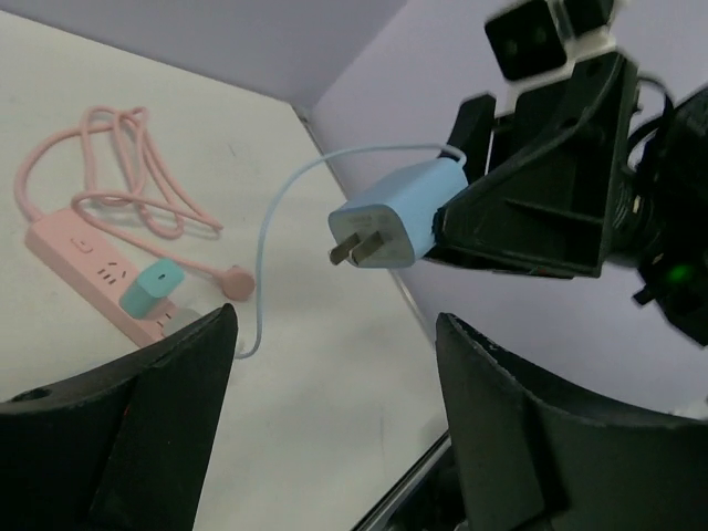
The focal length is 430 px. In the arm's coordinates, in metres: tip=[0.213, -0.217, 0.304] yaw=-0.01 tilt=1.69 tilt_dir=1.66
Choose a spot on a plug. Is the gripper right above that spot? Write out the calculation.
Plug: at (389, 227)
Spot straight below the gripper: (58, 529)
Error right in the image: about 0.002 m
Error up in the image: about 0.028 m
Image right, in the arm's axes = (cos(yaw), sin(yaw)) = (cos(-0.01), sin(-0.01)) = (1.000, -0.010)
Image up, in the arm's axes = (-sin(yaw), cos(yaw)) = (0.010, 1.000)
Move = error right * image right + error up * image up = 0.002 * (1.000, -0.010) + 0.028 * (0.010, 1.000) = (0.002, 0.028) m
New position = tip + move = (0.213, -0.217) + (0.002, 0.028) = (0.215, -0.189) m
Length of the move = sqrt(0.002^2 + 0.028^2) = 0.028 m
Lined up (within 0.02 m)? 0.028 >= 0.02, so no
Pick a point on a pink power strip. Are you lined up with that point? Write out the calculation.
Pink power strip: at (83, 257)
Spot straight below the gripper: (58, 529)
Error right in the image: about -0.086 m (as if seen from straight overhead; perspective puts the point's pixel right of the landing spot)
Error up in the image: about 0.190 m
Image right, in the arm's axes = (cos(yaw), sin(yaw)) = (cos(-0.01), sin(-0.01)) = (1.000, -0.010)
Image up, in the arm's axes = (-sin(yaw), cos(yaw)) = (0.010, 1.000)
Move = error right * image right + error up * image up = -0.086 * (1.000, -0.010) + 0.190 * (0.010, 1.000) = (-0.084, 0.191) m
New position = tip + move = (0.213, -0.217) + (-0.084, 0.191) = (0.129, -0.026) m
Length of the move = sqrt((-0.084)^2 + 0.191^2) = 0.209 m
Lined up (within 0.02 m)? 0.209 >= 0.02, so no
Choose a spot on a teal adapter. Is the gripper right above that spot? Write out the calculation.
Teal adapter: at (152, 285)
Spot straight below the gripper: (58, 529)
Error right in the image: about -0.029 m (as if seen from straight overhead; perspective puts the point's pixel right of the landing spot)
Error up in the image: about 0.164 m
Image right, in the arm's axes = (cos(yaw), sin(yaw)) = (cos(-0.01), sin(-0.01)) = (1.000, -0.010)
Image up, in the arm's axes = (-sin(yaw), cos(yaw)) = (0.010, 1.000)
Move = error right * image right + error up * image up = -0.029 * (1.000, -0.010) + 0.164 * (0.010, 1.000) = (-0.027, 0.164) m
New position = tip + move = (0.213, -0.217) + (-0.027, 0.164) = (0.186, -0.053) m
Length of the move = sqrt((-0.027)^2 + 0.164^2) = 0.166 m
Lined up (within 0.02 m)? 0.166 >= 0.02, so no
